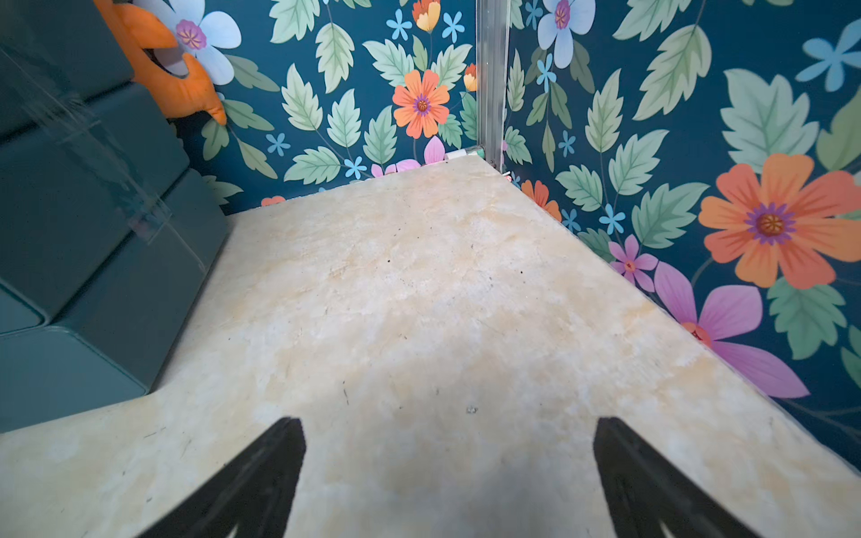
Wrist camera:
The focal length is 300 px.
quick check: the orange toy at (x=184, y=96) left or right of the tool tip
left
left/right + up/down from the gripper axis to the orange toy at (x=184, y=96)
left: 0.281 meters, up: 0.093 meters
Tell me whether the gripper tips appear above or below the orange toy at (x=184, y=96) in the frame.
below
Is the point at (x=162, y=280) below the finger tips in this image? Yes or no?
no
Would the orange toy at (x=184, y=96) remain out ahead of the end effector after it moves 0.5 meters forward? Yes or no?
no
